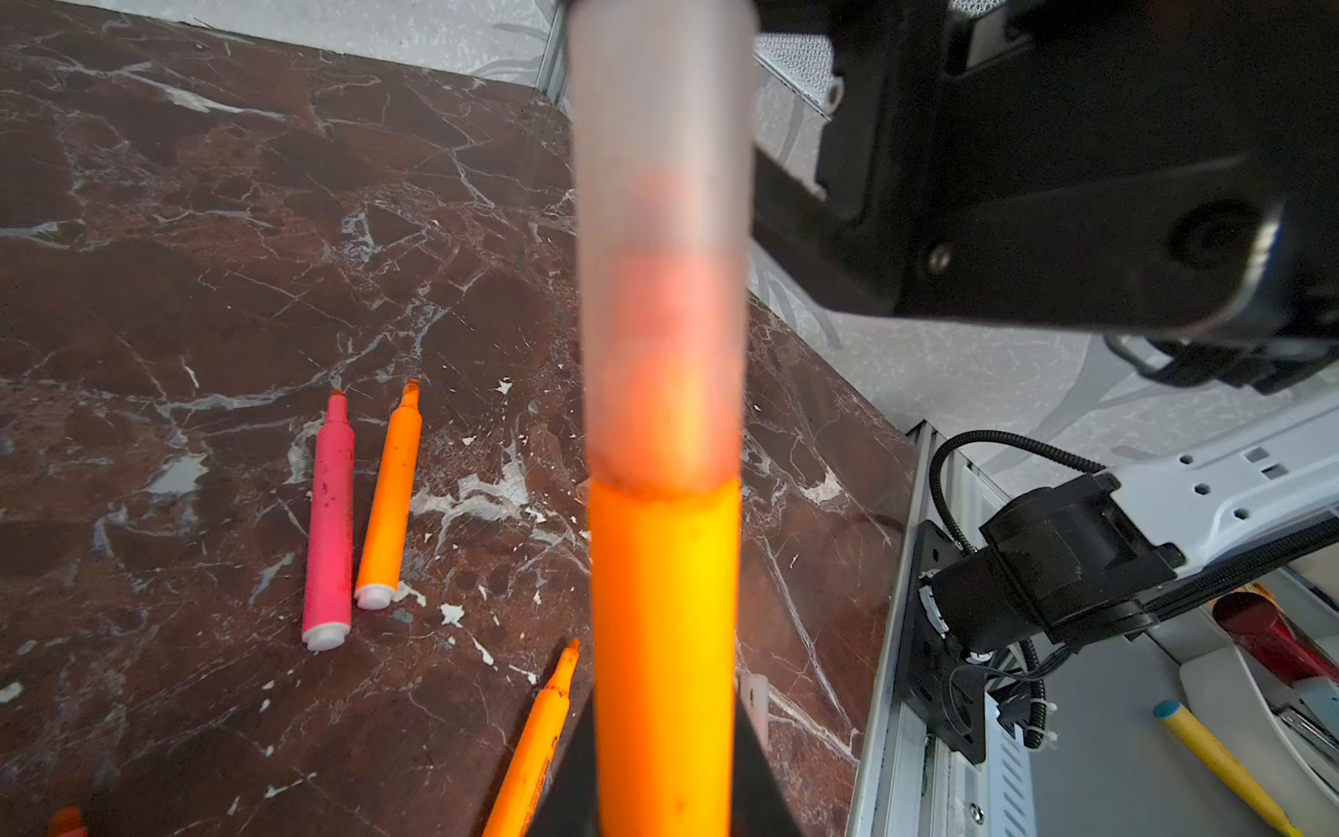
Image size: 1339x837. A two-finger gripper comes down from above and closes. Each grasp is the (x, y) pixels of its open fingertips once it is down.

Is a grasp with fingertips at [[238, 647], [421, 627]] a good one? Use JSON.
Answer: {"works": false, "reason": "off_balance"}

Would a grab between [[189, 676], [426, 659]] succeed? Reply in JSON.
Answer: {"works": false, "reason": "slips"}

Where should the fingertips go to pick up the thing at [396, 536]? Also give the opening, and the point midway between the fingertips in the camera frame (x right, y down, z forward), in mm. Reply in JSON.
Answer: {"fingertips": [[278, 486], [433, 499]], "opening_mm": 64, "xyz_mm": [-148, 35, 226]}

